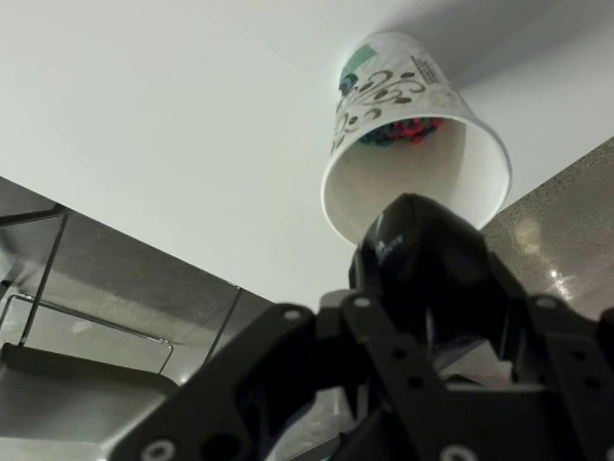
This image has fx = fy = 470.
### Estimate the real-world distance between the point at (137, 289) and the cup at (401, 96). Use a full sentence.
The actual distance between the point at (137, 289) and the cup at (401, 96) is close to 173.1 cm.

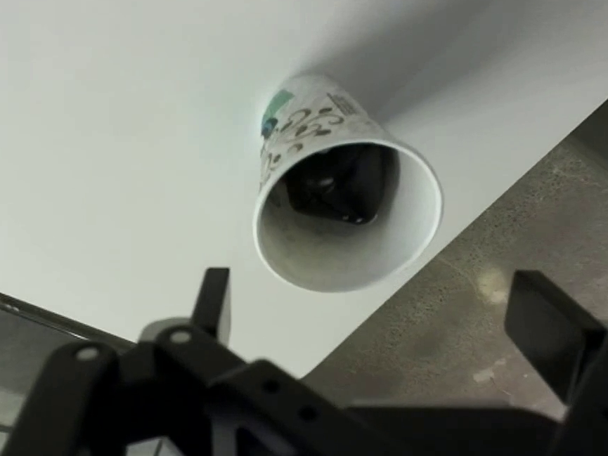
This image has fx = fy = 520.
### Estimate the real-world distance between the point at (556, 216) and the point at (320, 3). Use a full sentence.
The actual distance between the point at (556, 216) and the point at (320, 3) is close to 148.4 cm.

